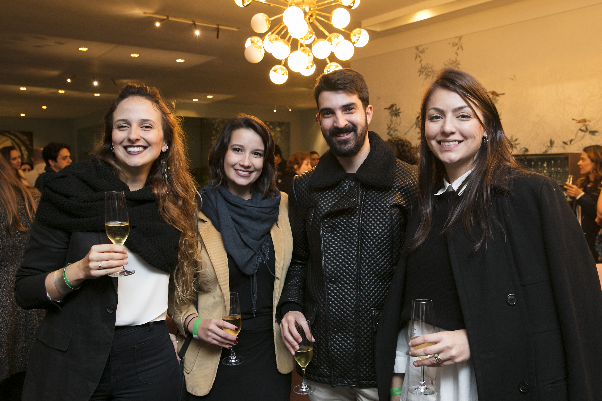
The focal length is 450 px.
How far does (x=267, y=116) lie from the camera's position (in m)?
15.0

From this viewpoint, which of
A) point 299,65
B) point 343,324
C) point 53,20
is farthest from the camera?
point 53,20

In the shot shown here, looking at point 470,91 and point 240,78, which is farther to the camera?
point 240,78

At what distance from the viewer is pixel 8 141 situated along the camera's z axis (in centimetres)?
1450

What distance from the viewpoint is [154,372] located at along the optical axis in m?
1.58

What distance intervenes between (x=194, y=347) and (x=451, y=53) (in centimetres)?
476

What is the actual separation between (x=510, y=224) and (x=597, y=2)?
3.95 m

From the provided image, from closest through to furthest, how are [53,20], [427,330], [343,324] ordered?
1. [427,330]
2. [343,324]
3. [53,20]

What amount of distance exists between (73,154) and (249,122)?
15906mm

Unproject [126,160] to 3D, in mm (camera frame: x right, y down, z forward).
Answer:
(-644, -147, 1673)

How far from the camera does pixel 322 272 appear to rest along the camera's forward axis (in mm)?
1836

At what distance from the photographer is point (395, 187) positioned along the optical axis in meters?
1.83

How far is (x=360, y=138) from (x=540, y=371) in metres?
1.02

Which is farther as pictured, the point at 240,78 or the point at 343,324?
the point at 240,78

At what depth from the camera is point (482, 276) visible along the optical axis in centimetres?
138

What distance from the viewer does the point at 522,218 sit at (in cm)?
137

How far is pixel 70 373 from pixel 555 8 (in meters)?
5.03

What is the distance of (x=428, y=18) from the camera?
532 centimetres

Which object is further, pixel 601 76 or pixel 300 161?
pixel 300 161

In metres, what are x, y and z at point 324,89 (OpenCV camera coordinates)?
(0.10, -0.45, 1.86)

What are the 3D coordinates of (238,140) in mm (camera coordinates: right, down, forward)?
(-275, -267, 2010)

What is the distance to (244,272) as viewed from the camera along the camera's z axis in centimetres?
188

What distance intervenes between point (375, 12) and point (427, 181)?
4.54 metres
